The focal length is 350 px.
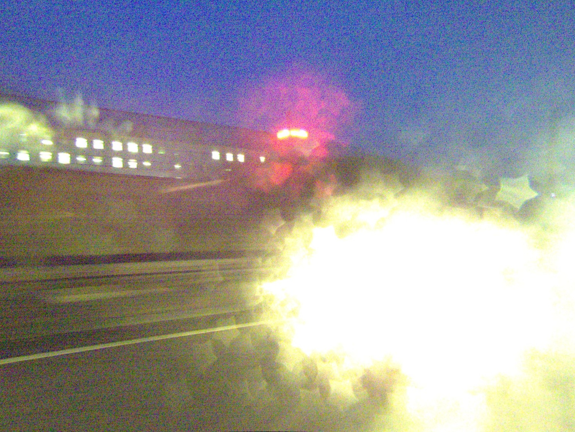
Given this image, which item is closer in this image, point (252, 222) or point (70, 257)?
point (70, 257)

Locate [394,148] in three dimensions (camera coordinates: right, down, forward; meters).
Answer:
(2.80, -1.71, 9.45)

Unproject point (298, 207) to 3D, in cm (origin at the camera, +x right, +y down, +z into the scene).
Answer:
(24, -19, 821)

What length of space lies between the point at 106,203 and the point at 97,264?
1.00 metres

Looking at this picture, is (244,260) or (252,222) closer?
(244,260)

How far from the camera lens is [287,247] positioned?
815cm

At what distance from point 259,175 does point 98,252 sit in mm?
3468

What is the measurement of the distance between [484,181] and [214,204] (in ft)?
32.7

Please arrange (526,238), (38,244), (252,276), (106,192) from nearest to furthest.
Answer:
(526,238) < (38,244) < (106,192) < (252,276)

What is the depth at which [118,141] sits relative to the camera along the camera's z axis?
75.8m

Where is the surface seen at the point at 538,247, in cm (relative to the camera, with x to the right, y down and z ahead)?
(307, 37, 451)

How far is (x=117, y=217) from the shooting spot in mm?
6094

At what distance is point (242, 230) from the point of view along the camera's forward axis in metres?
7.45

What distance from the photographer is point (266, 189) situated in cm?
770

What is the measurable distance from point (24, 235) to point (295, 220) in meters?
5.18

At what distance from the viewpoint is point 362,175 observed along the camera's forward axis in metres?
9.46

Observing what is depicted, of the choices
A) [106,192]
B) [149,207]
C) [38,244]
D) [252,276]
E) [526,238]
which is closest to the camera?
[526,238]

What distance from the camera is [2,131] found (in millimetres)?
64605

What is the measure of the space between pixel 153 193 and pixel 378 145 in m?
5.95

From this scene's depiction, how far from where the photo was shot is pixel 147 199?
6362mm

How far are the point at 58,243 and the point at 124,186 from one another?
139 centimetres

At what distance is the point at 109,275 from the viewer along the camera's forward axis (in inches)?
219

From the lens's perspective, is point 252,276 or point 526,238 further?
point 252,276
